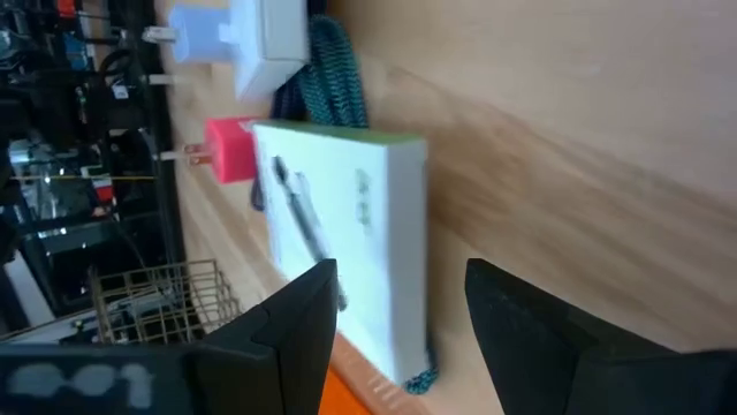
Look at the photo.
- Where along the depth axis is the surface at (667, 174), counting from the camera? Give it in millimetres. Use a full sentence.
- Looking through the camera, the surface at (667, 174) is about 78 mm away.
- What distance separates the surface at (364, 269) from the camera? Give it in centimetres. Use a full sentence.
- In camera coordinates, the surface at (364, 269) has a depth of 12.3 cm.
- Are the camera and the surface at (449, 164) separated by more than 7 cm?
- Yes
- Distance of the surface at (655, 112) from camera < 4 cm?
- No
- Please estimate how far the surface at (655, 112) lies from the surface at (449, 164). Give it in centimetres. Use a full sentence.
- As the crow flies, the surface at (655, 112) to the surface at (449, 164) is 5.9 cm.
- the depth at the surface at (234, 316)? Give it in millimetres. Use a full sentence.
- From the lens, the surface at (234, 316) is about 433 mm away.
